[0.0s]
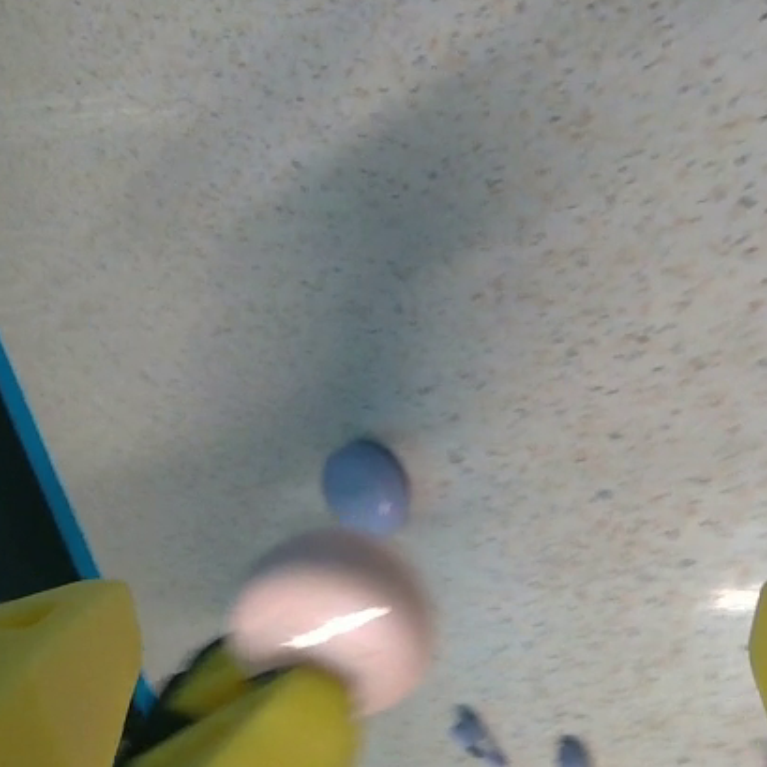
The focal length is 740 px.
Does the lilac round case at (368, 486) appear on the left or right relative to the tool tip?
left
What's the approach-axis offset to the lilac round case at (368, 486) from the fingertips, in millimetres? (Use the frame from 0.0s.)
214 mm
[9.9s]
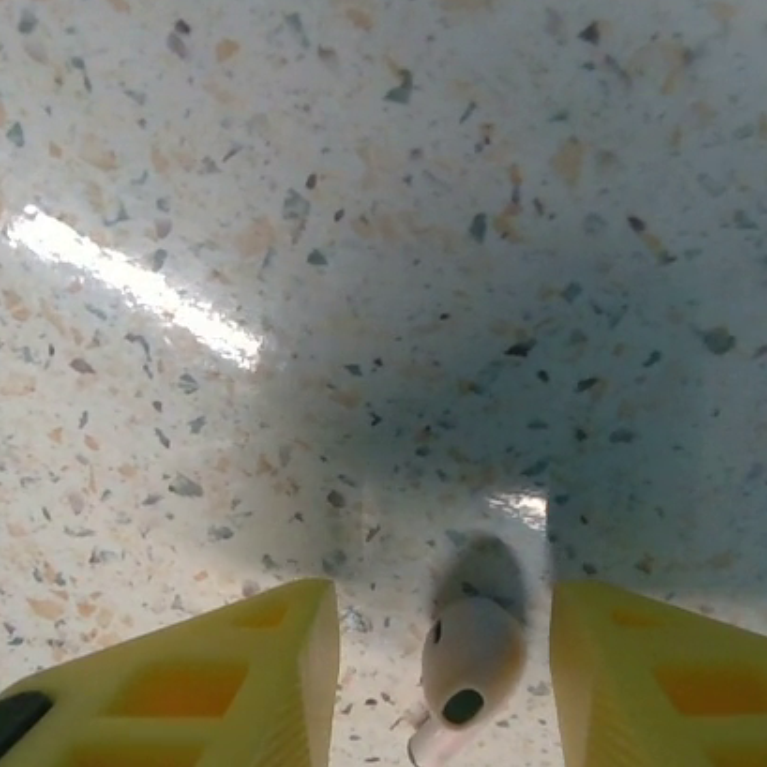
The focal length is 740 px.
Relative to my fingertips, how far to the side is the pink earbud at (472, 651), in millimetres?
right by 4 mm
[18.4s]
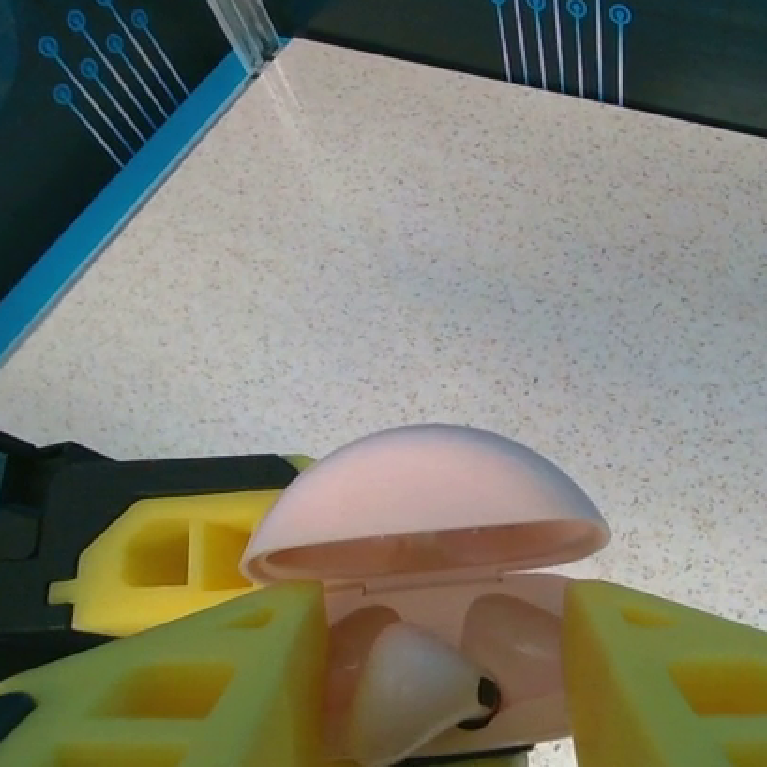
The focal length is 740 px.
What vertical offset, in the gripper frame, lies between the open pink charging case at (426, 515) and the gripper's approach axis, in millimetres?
up by 15 mm
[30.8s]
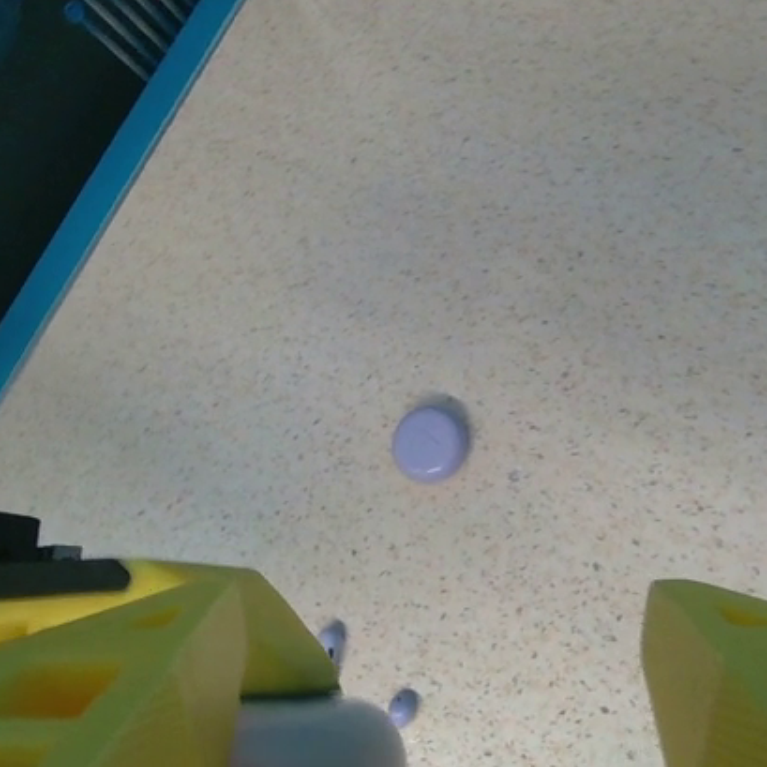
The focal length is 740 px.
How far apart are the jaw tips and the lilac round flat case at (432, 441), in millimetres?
371 mm
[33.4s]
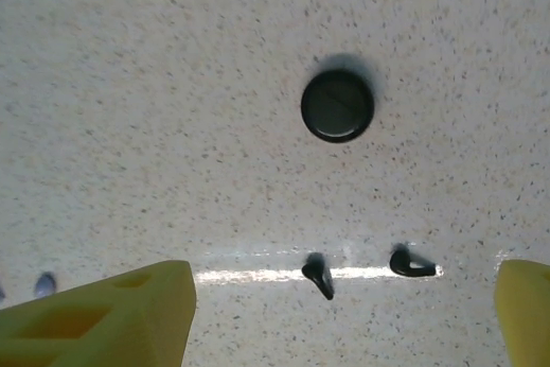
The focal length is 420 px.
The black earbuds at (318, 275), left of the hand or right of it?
left
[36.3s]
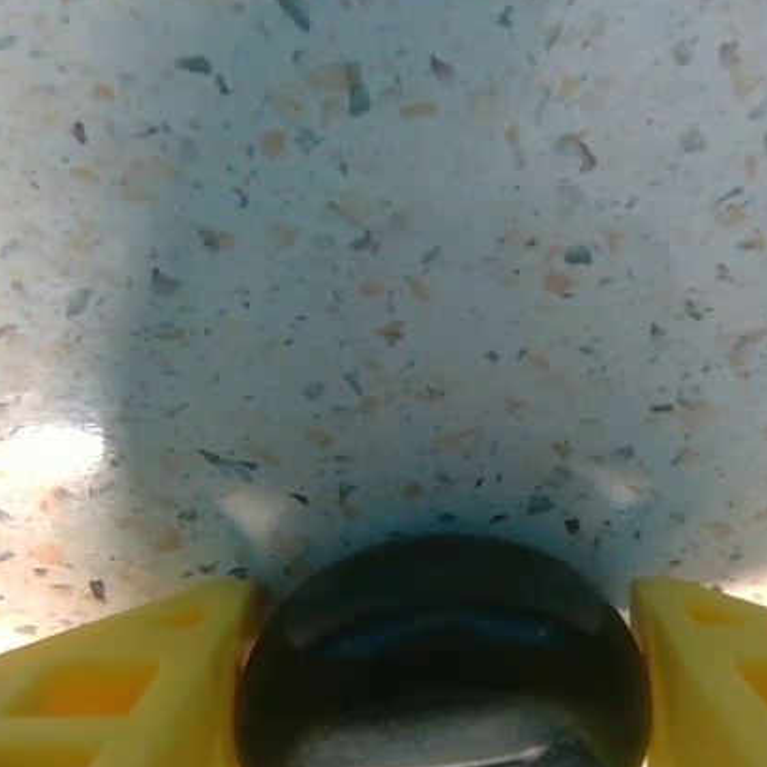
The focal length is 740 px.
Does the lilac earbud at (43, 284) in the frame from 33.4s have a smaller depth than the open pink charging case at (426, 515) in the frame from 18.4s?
no
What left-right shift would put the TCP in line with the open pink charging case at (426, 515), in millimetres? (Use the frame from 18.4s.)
left by 2 mm
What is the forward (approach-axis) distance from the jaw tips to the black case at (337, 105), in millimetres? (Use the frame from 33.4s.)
178 mm
